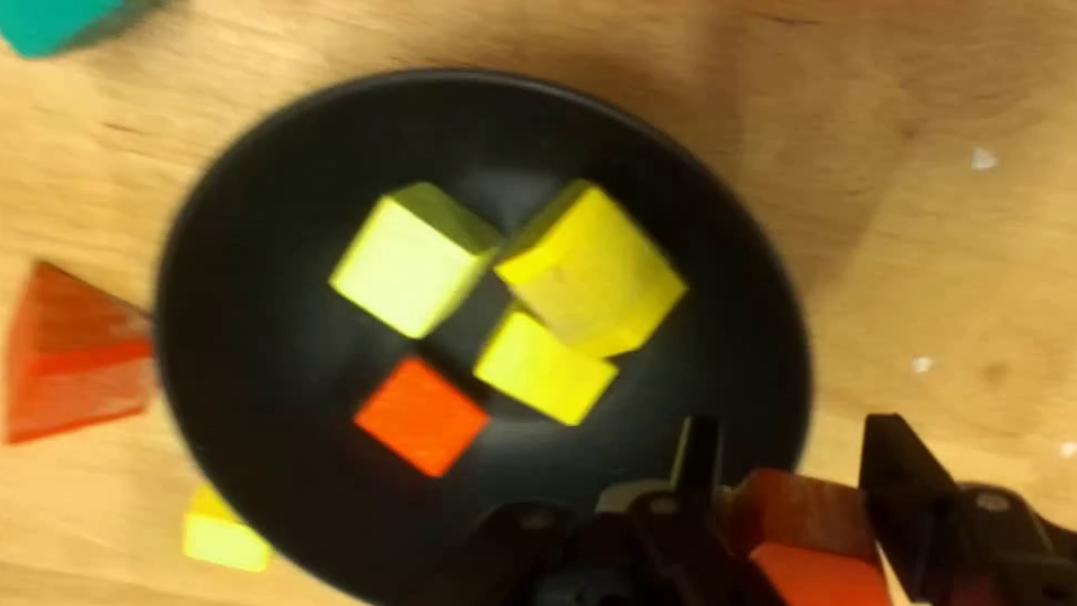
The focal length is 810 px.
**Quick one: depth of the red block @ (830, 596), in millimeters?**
Close to 137 millimeters.

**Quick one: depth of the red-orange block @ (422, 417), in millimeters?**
Close to 266 millimeters.

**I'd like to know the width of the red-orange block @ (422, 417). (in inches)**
roughly 1.4 inches

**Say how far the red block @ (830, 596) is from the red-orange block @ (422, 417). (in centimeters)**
roughly 17.0 centimeters

